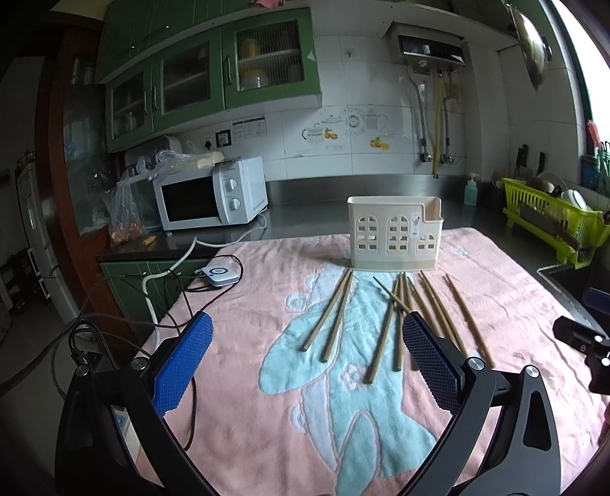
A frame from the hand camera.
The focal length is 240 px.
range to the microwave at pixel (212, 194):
33 inches.
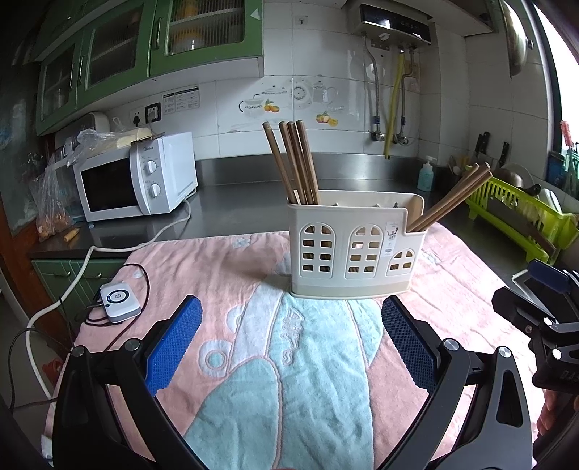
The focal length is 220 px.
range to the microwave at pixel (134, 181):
22 inches.
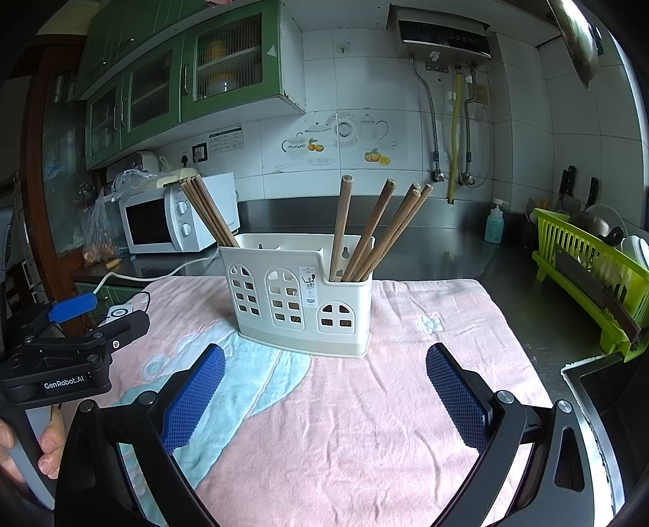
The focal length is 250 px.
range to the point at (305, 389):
10 inches.
